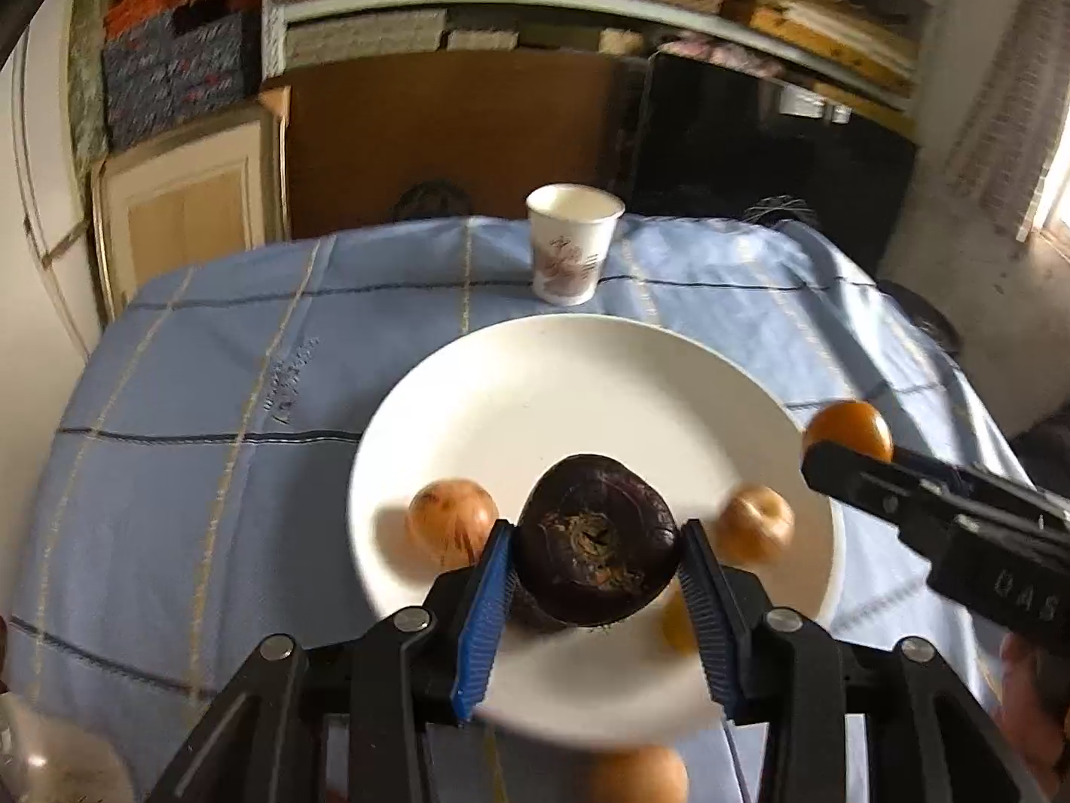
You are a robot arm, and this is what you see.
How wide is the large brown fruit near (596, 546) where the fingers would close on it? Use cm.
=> Just about 4.1 centimeters.
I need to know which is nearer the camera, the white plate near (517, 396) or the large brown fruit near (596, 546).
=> That's the large brown fruit.
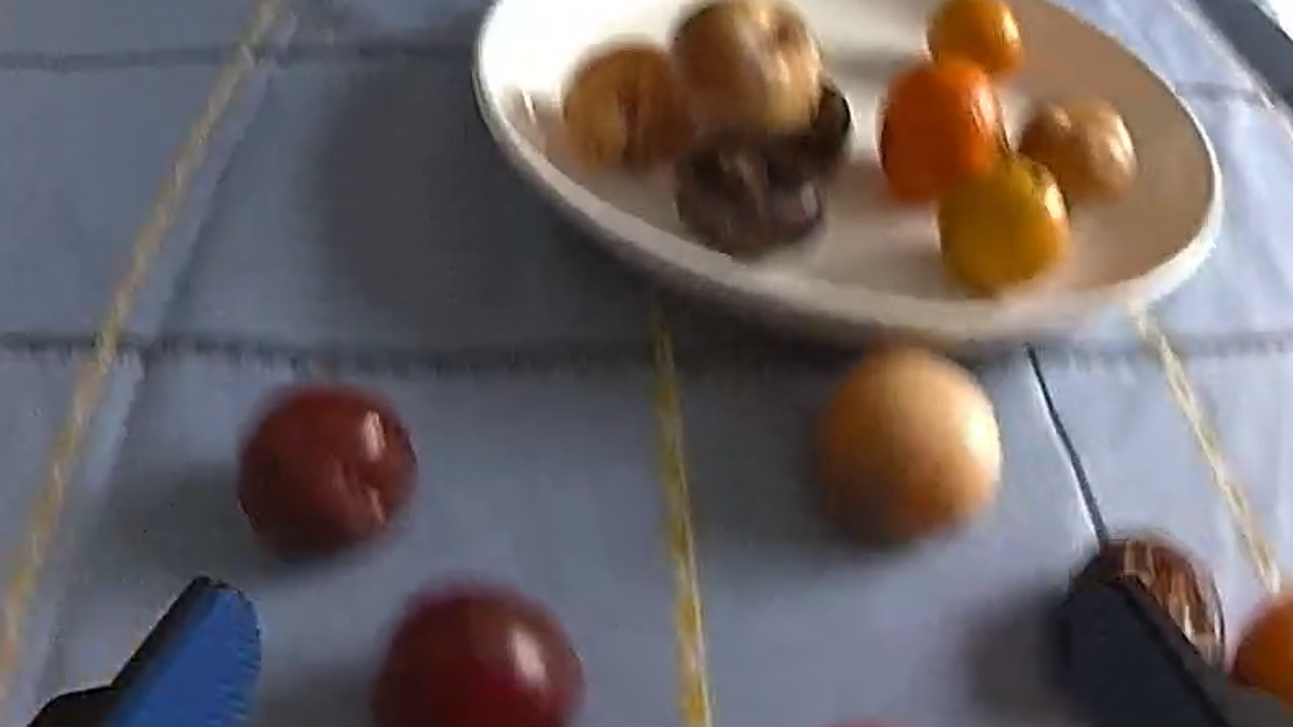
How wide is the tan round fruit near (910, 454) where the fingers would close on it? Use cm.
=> Just about 4.3 centimeters.
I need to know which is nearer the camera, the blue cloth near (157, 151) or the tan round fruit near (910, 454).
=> That's the tan round fruit.
